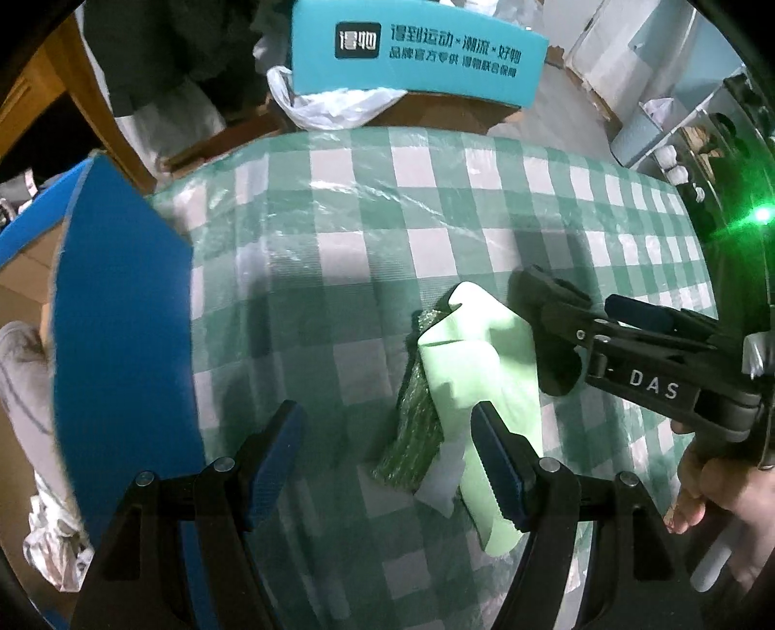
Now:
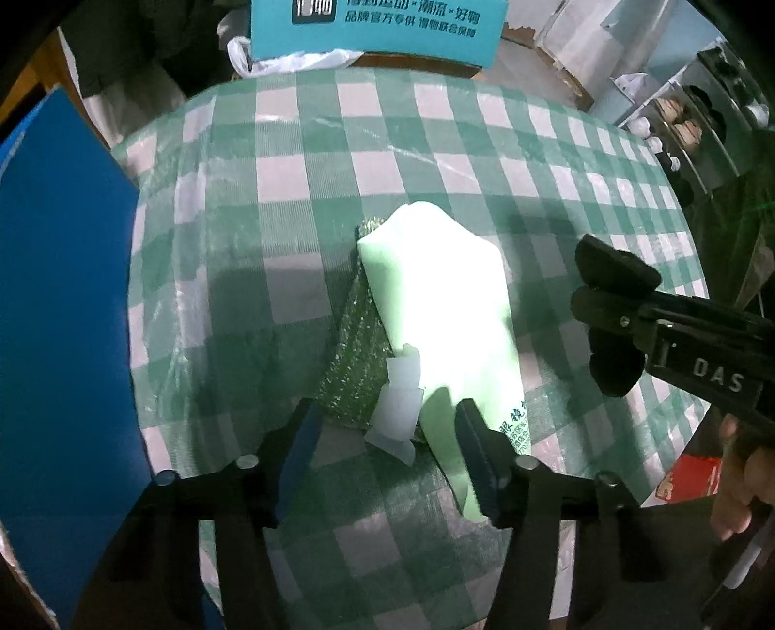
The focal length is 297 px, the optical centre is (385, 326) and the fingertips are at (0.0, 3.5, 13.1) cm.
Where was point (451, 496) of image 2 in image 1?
[476, 537]
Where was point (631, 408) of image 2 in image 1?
[634, 460]
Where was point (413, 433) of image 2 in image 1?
[454, 493]
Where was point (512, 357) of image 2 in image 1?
[536, 423]
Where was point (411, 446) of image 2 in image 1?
[451, 503]
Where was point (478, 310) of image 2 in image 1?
[513, 384]
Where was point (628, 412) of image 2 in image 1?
[632, 463]
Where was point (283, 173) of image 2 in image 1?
[344, 252]
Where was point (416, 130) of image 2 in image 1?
[467, 203]
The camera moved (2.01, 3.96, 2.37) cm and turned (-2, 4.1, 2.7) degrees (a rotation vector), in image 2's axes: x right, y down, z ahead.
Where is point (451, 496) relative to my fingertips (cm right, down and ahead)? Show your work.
Match in image 1: (476, 537)
Lens distortion: too large to triangulate
Depth ~ 14.1 cm
Right of the camera ~ 3.6 cm
Down from the camera ~ 9.3 cm
Offset = (right, down, depth) - fingertips = (3.6, 9.3, 14.1) - (0.0, 3.5, 13.1) = (3.6, 5.8, 1.0) cm
Between the fingers? no
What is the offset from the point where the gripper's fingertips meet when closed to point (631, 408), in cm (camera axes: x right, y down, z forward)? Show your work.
Match in image 1: (634, 460)
Lens distortion: too large to triangulate
Depth ~ 17.8 cm
Right of the camera ~ 20.6 cm
Down from the camera ~ 6.9 cm
Offset = (right, down, depth) - fingertips = (20.6, 6.9, 17.8) - (0.0, 3.5, 13.1) = (20.6, 3.4, 4.7) cm
Between the fingers? no
